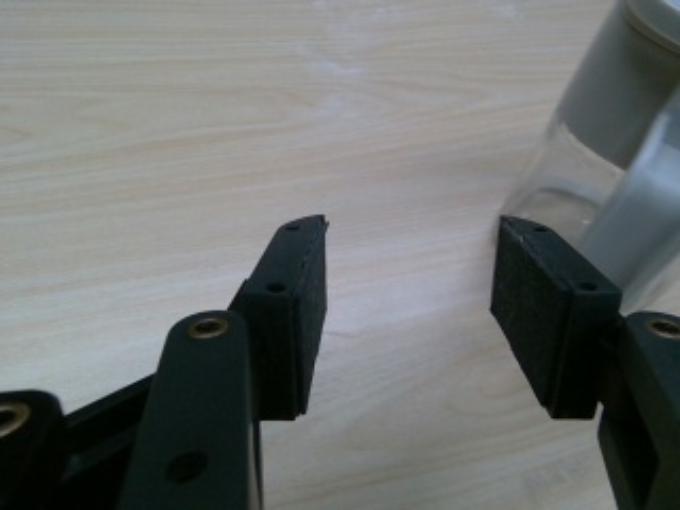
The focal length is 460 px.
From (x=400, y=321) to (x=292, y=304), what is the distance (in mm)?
103

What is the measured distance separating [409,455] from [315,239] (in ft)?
0.286

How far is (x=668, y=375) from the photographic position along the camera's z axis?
58 millimetres

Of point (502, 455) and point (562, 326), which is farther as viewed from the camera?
point (502, 455)

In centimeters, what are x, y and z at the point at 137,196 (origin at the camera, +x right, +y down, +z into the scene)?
(-8.5, -2.5, 20.3)

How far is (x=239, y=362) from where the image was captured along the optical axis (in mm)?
67

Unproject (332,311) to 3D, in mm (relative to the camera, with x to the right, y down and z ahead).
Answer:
(-2, 22, 177)

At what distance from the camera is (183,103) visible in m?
0.242

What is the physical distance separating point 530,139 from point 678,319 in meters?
0.207

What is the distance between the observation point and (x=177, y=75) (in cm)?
25.6

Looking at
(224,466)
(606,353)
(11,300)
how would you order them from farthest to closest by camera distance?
(11,300) > (606,353) > (224,466)

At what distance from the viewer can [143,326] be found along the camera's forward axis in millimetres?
168

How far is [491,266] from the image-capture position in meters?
0.197

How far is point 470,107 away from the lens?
0.870 feet

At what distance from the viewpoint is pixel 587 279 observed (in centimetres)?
7.9

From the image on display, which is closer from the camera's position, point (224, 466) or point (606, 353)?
point (224, 466)

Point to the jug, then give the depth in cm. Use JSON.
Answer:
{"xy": [678, 139], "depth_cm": 10.9}

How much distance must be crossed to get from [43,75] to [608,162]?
0.862ft
